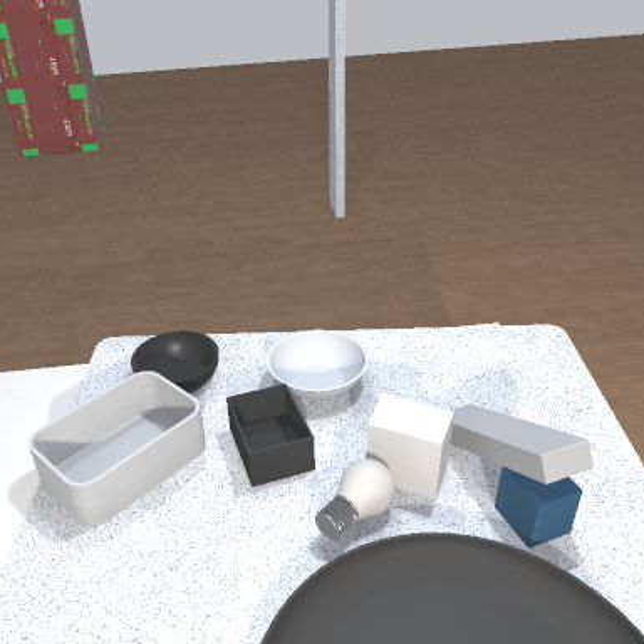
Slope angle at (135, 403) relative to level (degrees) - 89°
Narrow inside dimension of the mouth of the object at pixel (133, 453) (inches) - 3.5 inches
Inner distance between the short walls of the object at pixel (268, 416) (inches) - 3.1 inches
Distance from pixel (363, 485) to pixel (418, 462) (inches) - 2.2 inches
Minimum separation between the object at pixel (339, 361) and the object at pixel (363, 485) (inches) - 3.9 inches
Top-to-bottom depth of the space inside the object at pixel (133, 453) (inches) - 1.8 inches
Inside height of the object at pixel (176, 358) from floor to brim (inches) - 1.1 inches
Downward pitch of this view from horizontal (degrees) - 34°
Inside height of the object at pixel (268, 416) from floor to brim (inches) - 1.5 inches
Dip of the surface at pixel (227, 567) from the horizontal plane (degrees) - 0°
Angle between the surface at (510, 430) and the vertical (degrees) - 61°
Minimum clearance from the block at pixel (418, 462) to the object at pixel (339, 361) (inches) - 2.4 inches
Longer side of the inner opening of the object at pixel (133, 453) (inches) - 5.3 inches
